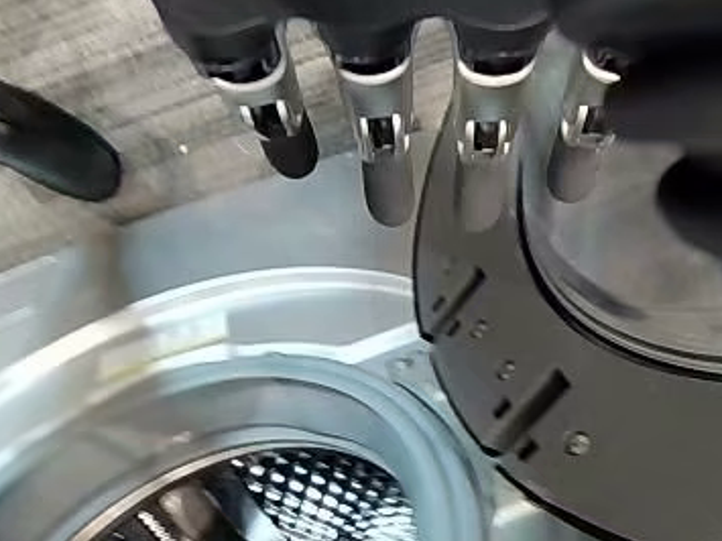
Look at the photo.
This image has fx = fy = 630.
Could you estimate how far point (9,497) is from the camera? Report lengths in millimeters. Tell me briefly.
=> Point (9,497) lies at roughly 413 mm from the camera.
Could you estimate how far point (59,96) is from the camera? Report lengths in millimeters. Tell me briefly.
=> Point (59,96) lies at roughly 612 mm from the camera.
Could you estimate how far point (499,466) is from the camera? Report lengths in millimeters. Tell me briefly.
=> Point (499,466) lies at roughly 240 mm from the camera.
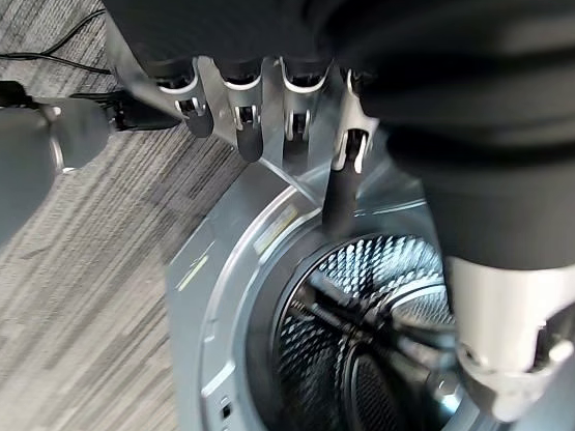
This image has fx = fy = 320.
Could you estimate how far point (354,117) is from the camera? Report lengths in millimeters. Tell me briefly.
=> Point (354,117) lies at roughly 150 mm from the camera.
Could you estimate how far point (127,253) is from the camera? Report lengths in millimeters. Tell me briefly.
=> Point (127,253) lies at roughly 741 mm from the camera.
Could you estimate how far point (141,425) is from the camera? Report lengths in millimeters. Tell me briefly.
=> Point (141,425) lies at roughly 1069 mm from the camera.
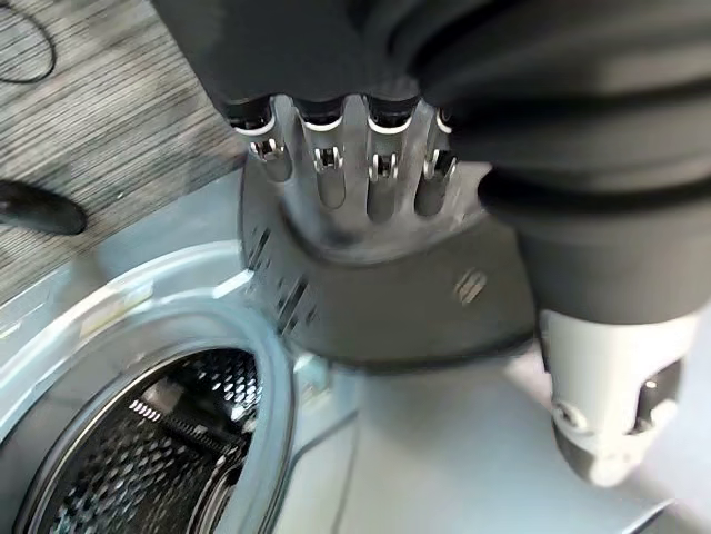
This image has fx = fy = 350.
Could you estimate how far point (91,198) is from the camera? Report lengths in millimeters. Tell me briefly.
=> Point (91,198) lies at roughly 535 mm from the camera.
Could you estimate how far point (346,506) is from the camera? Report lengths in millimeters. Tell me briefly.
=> Point (346,506) lies at roughly 182 mm from the camera.
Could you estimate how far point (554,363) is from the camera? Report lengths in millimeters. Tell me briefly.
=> Point (554,363) lies at roughly 72 mm from the camera.
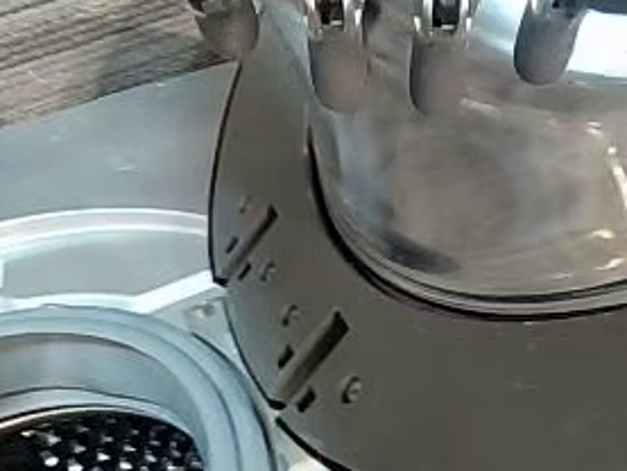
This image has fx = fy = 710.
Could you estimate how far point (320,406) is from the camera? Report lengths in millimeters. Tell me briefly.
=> Point (320,406) lies at roughly 244 mm from the camera.
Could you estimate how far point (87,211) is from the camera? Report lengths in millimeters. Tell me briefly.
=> Point (87,211) lies at roughly 480 mm from the camera.
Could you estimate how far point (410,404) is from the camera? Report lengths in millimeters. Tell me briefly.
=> Point (410,404) lies at roughly 216 mm from the camera.
